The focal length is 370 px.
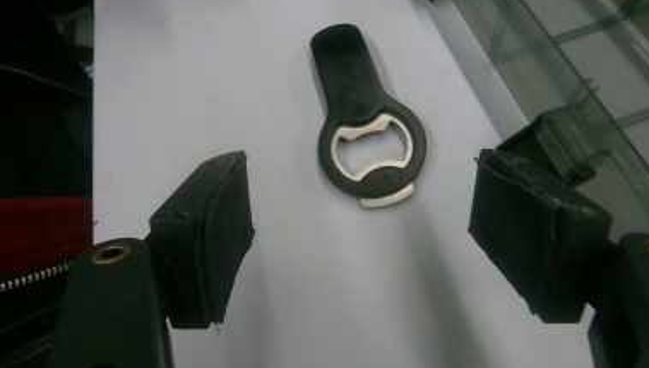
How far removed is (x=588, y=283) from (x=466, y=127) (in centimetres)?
9.6

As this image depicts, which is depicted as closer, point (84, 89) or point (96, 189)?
point (96, 189)

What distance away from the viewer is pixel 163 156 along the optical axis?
18.5 cm

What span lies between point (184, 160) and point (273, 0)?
108 mm

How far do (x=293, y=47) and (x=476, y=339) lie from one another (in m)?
0.16

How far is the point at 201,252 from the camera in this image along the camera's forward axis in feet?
0.23

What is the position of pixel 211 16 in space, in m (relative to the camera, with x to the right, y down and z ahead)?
(-0.067, -0.100, 0.223)

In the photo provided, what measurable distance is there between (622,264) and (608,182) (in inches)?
2.63

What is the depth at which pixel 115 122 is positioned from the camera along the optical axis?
7.98 inches

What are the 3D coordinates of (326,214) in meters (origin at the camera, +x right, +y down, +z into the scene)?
(0.001, 0.013, 0.153)

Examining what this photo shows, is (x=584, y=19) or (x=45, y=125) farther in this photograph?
(x=45, y=125)

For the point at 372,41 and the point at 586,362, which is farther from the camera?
the point at 372,41

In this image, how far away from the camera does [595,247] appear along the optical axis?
0.07 meters

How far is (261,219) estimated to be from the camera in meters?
0.16

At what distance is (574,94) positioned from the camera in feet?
0.38

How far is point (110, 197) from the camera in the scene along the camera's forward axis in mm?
181

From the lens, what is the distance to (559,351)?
118 millimetres
